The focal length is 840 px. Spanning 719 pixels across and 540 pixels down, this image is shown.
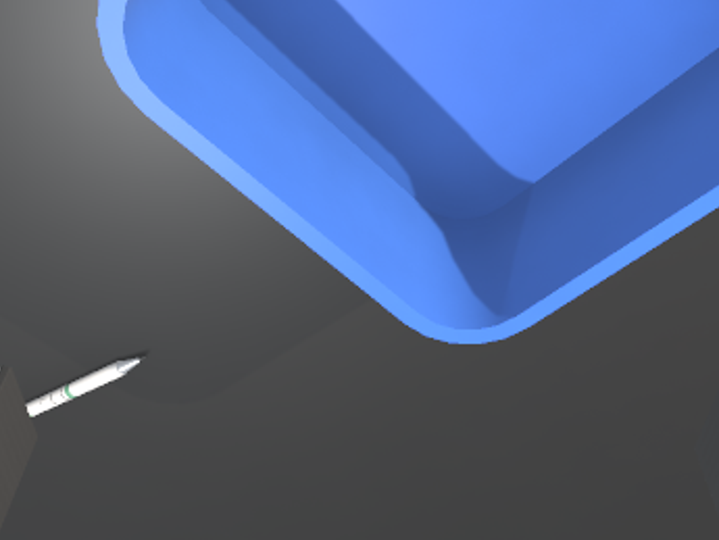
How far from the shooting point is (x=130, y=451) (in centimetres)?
53.7

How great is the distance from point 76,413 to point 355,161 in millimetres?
261

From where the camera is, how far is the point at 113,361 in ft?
1.598

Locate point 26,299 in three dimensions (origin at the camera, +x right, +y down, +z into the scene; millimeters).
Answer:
(-181, 16, 461)

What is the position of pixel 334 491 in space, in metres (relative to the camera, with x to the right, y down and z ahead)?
(-0.017, 0.148, 0.550)

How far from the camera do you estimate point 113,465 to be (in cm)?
54.7

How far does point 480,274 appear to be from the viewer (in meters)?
0.372

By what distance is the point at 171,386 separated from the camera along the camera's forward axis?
49.7 cm

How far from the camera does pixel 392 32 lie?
0.354 m

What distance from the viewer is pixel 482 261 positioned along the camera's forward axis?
378mm

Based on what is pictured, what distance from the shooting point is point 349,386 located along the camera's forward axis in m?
0.488
